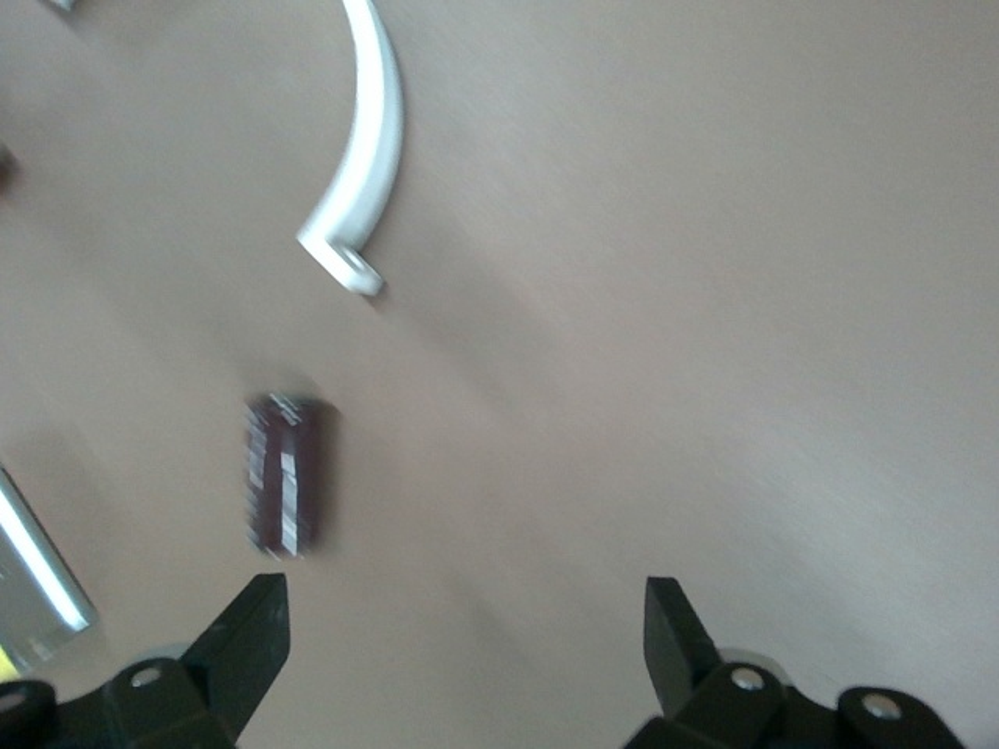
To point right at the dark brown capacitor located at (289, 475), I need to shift 8 centimetres to the left and 2 centimetres up.
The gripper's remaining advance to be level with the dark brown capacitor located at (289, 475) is 8 centimetres.
